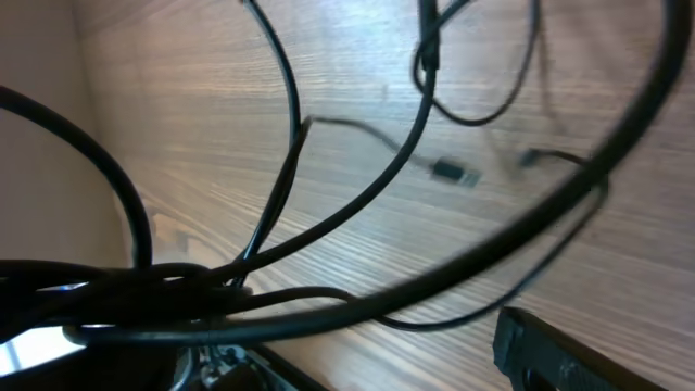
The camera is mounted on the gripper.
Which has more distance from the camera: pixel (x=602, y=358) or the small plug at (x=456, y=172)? the small plug at (x=456, y=172)
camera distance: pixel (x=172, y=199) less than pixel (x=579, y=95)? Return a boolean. false
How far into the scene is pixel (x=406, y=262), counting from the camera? approximately 31.1 cm
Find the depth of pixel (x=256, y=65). approximately 37.4 cm
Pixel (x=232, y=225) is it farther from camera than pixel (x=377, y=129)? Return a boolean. true
